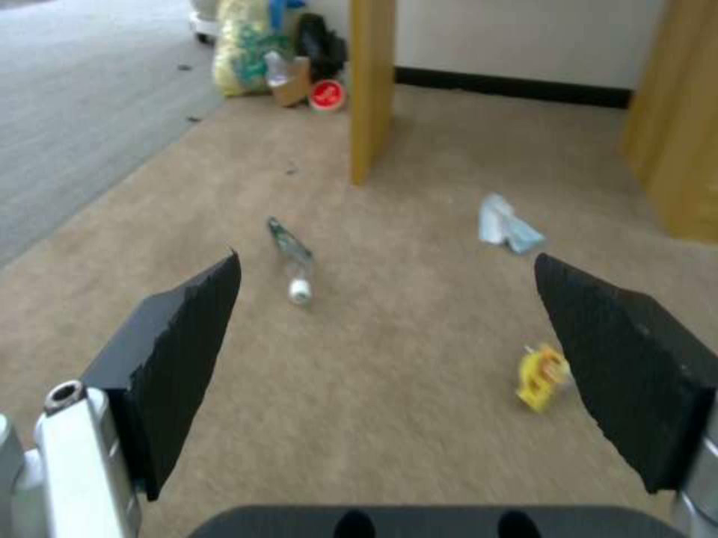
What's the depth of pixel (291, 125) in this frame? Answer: Roughly 1.124 metres from the viewpoint.
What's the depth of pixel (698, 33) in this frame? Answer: Roughly 0.723 metres from the viewpoint.
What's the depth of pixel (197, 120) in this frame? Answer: Roughly 1.154 metres from the viewpoint.
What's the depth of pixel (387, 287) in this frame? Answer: Roughly 0.642 metres from the viewpoint.
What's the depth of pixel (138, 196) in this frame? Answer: Roughly 0.846 metres from the viewpoint.
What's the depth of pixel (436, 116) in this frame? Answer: Roughly 1.171 metres from the viewpoint.
